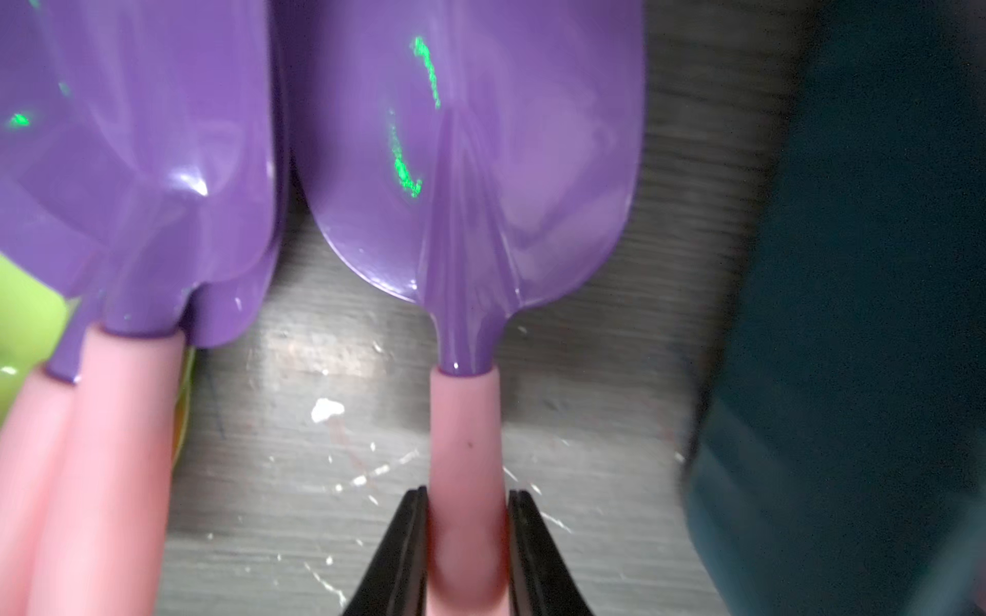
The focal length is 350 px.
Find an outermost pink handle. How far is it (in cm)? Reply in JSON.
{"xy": [467, 497], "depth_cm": 7.9}
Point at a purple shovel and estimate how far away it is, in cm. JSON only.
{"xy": [467, 112], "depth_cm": 7.1}
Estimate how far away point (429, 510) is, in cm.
8.4
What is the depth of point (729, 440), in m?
0.096
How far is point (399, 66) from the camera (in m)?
0.069
